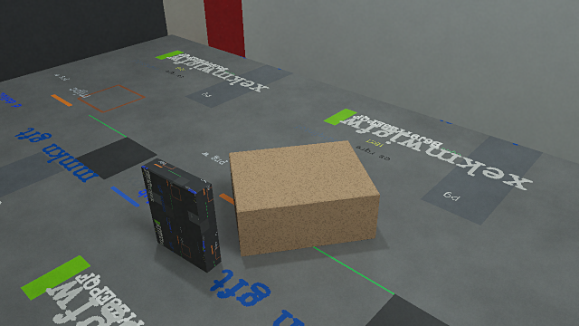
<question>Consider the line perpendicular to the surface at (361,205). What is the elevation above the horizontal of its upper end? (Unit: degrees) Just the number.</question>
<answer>0</answer>
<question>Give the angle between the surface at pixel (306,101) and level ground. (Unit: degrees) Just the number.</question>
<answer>0</answer>
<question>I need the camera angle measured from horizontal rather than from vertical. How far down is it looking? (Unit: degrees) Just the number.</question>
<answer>32</answer>
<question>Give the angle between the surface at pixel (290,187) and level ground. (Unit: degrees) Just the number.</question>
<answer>0</answer>
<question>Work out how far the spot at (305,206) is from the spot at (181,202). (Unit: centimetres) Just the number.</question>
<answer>8.7</answer>
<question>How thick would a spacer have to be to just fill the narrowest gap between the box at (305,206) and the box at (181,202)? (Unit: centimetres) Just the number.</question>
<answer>1.5</answer>
